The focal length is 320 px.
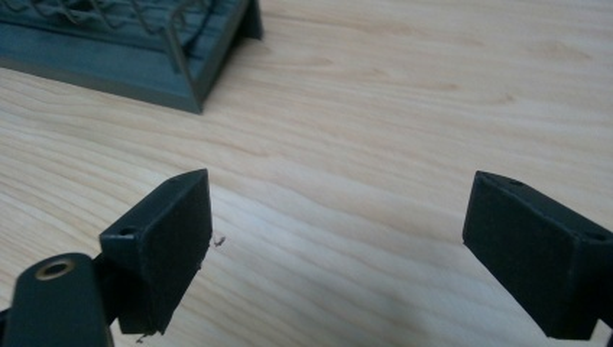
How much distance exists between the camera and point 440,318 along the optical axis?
0.12m

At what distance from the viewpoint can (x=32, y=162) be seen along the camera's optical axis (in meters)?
0.18

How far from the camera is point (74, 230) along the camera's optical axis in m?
0.15

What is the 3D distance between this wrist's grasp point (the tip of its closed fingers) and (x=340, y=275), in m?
0.04

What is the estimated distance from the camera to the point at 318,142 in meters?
0.18

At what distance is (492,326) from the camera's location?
11.8cm

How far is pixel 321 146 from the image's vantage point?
17.5 cm

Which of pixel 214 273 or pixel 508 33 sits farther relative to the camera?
pixel 508 33

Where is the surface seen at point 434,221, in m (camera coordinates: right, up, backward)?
(0.059, -0.022, -0.144)

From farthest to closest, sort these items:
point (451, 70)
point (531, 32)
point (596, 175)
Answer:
point (531, 32) → point (451, 70) → point (596, 175)

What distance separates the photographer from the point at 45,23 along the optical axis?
0.23 m

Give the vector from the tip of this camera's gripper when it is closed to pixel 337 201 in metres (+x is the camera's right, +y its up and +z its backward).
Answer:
(0.007, -0.007, -0.041)

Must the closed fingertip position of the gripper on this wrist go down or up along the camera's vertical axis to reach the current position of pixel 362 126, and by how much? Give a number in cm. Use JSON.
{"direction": "up", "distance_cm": 3.4}

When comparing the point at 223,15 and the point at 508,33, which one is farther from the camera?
the point at 508,33

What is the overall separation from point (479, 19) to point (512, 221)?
23.5cm

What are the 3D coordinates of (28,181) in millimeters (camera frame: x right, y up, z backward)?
(-151, -5, -170)

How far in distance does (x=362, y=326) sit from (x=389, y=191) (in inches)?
2.52

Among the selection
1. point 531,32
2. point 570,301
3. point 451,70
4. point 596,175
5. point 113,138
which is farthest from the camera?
point 531,32

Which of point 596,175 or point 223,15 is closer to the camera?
point 596,175

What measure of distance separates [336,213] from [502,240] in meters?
0.08

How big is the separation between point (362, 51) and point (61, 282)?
222 mm

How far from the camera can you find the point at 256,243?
0.14 meters

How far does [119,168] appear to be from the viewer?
0.17 metres

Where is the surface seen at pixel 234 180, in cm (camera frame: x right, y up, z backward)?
(-3.7, -0.4, -16.4)

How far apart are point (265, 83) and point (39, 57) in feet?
0.53

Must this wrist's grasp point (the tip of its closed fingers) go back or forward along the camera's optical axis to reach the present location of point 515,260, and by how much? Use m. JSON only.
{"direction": "back", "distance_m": 0.038}

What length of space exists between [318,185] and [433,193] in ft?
0.18
